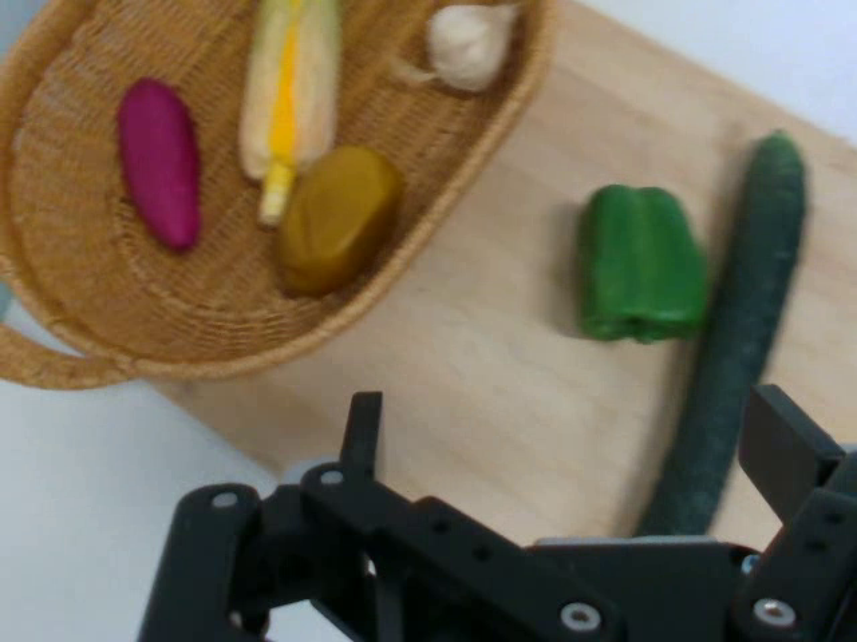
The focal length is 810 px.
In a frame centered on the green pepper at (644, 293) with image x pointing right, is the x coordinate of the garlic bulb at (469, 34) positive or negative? negative
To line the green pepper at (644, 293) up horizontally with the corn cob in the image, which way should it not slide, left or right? right
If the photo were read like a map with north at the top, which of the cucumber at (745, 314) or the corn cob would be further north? the corn cob
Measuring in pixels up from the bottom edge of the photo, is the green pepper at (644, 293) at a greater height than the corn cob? no
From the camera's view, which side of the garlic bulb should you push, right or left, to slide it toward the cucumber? left
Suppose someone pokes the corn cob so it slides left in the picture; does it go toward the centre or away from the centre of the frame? away from the centre
